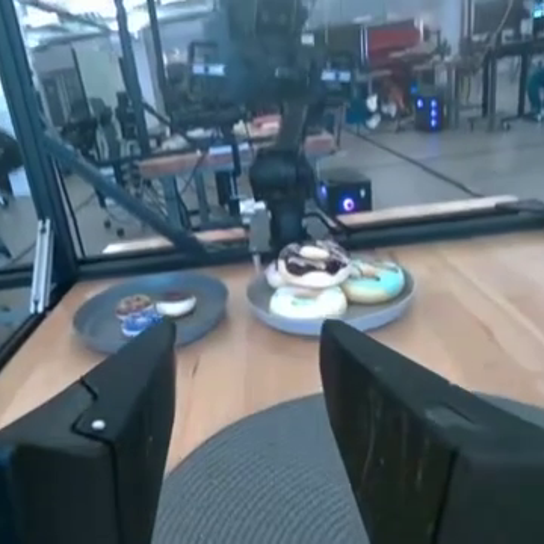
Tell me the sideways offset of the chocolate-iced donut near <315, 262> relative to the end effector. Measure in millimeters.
111mm to the right.
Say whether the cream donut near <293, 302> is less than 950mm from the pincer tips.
Yes.
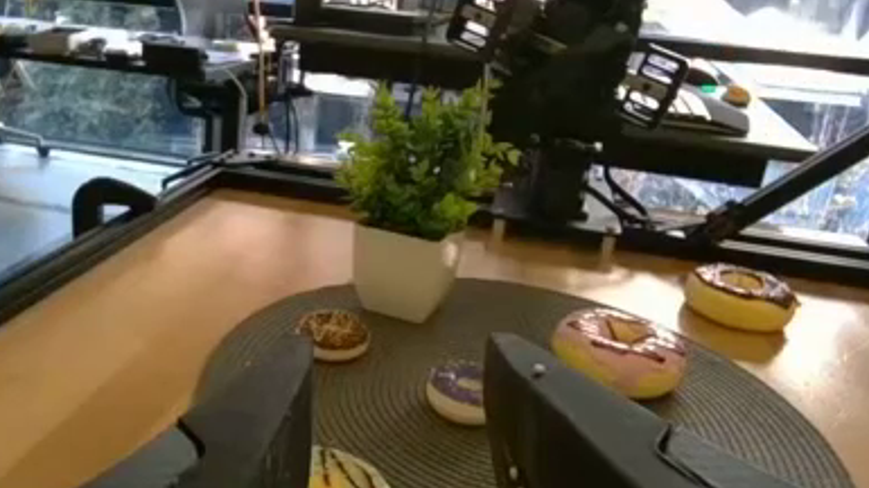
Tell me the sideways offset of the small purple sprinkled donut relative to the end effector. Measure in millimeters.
58mm to the right.
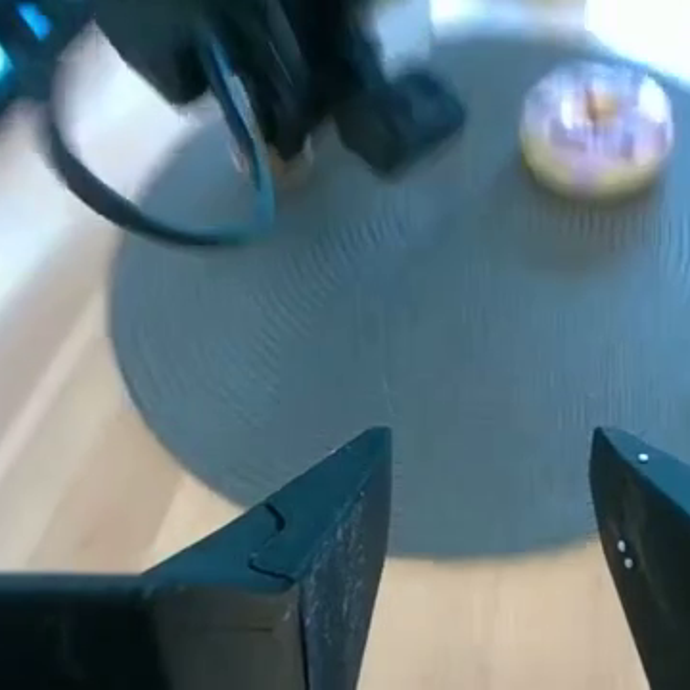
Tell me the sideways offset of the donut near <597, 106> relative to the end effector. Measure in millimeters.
76mm to the right.
